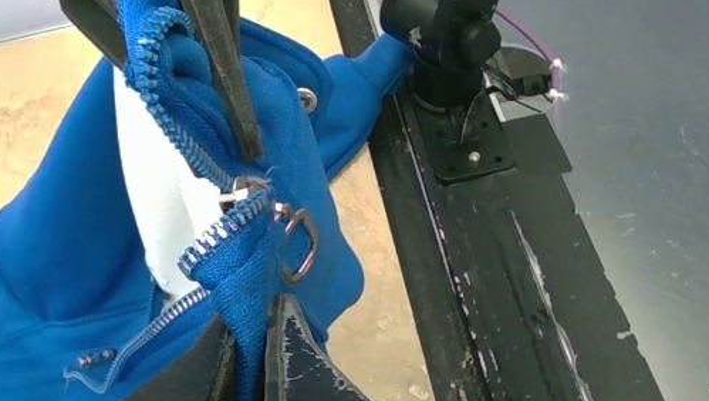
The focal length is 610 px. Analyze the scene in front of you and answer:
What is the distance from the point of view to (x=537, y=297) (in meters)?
0.484

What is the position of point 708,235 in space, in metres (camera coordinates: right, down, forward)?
(0.271, 0.027, 0.500)

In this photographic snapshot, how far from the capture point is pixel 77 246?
40.2 cm

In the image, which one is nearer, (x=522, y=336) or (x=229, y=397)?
(x=229, y=397)

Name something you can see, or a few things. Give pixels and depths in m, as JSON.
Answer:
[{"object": "zipper teeth", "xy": [174, 123], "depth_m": 0.122}]

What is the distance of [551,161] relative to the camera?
547 millimetres

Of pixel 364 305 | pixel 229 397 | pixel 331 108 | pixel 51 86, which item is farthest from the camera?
pixel 51 86

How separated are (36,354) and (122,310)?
0.073 meters

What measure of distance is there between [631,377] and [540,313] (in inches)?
2.85

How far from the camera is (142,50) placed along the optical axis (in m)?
0.114

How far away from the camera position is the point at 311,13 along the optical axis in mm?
692

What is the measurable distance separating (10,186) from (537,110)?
520 mm

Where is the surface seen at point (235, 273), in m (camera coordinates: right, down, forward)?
(-0.024, 0.014, 0.118)

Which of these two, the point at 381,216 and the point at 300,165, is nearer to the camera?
the point at 300,165

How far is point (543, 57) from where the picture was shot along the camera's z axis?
607 mm

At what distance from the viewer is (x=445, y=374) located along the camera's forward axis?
0.469 m

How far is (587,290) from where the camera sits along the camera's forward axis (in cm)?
48.2

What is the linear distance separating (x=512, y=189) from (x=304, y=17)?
313 millimetres
